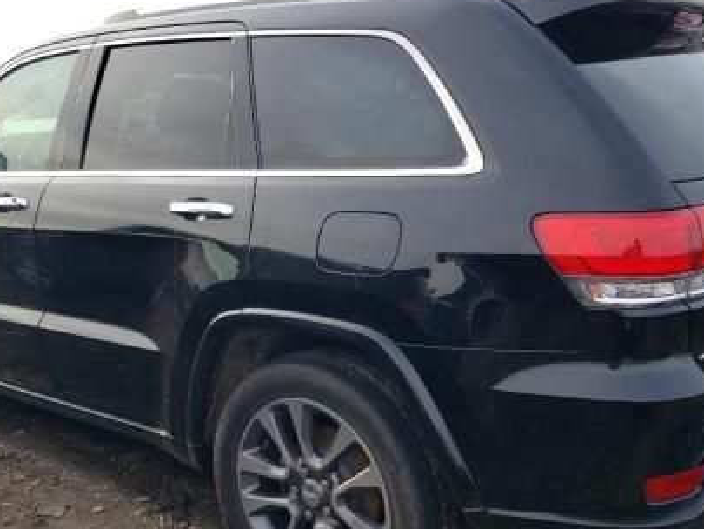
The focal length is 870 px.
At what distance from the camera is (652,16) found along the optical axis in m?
2.45

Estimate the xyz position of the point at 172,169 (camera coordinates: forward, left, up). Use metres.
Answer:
(2.85, 0.59, 0.31)

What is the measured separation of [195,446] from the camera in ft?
9.43

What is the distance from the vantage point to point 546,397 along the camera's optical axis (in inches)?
80.7

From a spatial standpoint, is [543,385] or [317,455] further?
[317,455]

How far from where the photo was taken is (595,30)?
2.33m

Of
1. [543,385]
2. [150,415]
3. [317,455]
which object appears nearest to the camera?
[543,385]

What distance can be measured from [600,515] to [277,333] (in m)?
1.04

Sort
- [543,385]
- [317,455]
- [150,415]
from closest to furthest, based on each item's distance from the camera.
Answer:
1. [543,385]
2. [317,455]
3. [150,415]

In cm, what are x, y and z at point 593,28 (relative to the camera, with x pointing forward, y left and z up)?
(233, -63, 61)

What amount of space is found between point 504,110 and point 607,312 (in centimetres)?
56

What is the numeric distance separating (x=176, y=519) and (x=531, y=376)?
173 centimetres

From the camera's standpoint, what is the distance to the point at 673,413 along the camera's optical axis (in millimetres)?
2009

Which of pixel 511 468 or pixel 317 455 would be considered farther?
pixel 317 455

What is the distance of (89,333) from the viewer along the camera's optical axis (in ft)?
10.1

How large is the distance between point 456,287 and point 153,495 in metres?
1.86

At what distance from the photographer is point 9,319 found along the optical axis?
3.39 meters

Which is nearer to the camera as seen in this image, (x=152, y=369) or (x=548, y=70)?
(x=548, y=70)

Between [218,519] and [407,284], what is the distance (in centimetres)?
151

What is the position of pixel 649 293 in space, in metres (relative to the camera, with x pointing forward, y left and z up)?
(2.00, -0.67, -0.07)

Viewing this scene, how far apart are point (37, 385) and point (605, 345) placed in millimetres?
2338

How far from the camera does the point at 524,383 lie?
207 cm

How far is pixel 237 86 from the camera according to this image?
278 cm
